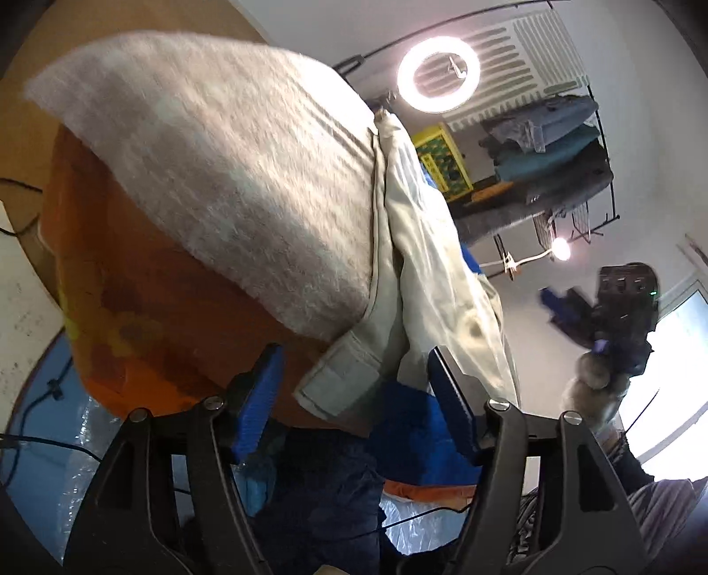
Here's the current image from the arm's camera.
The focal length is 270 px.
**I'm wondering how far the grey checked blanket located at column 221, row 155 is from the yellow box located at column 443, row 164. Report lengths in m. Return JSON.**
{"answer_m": 1.228}

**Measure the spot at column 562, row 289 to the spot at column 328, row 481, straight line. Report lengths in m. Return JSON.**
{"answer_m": 2.025}

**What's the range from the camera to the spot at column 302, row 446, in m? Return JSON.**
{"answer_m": 0.351}

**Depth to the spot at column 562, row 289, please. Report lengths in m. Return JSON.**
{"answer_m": 1.581}

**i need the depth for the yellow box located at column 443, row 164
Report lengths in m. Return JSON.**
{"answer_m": 1.119}

